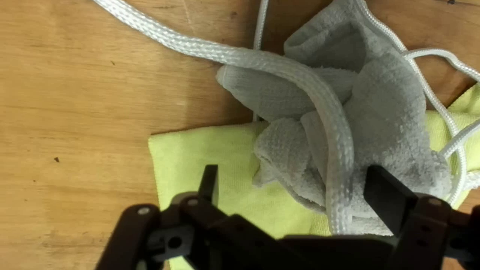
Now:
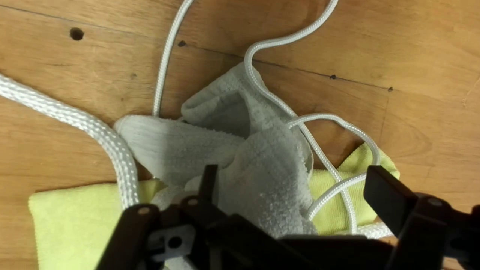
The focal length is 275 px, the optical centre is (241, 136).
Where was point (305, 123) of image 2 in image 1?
[414, 59]
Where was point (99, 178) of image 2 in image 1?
[204, 121]
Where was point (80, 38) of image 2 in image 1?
out of view
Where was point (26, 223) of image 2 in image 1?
[145, 162]
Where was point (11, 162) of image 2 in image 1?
[129, 107]
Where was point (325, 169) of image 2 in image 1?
[435, 110]
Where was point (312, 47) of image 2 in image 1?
out of view
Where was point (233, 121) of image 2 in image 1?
[341, 57]
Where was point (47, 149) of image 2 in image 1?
[158, 94]
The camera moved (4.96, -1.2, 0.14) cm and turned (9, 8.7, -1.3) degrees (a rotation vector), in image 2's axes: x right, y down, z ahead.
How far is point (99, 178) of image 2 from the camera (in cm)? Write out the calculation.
In image 1: (204, 121)
Lens distortion: small
Without the rotation = (204, 121) rotated by (-9, -8.7, 1.3) degrees = (160, 163)
Parallax in x = 160 - 99 = 61 px
Pixels from centre = 160 - 241 = -81 px
Depth = (focal length * move right - pixels from centre * move ahead) / parallax = (275 * 4.96 - (-81) * 0.14) / 61 = (1364 - (-11.34)) / 61 = 1375.34 / 61 = 22.5 cm
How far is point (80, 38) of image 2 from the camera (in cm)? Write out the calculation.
In image 1: out of view, so can't triangulate
Estimated depth: about 21.0 cm
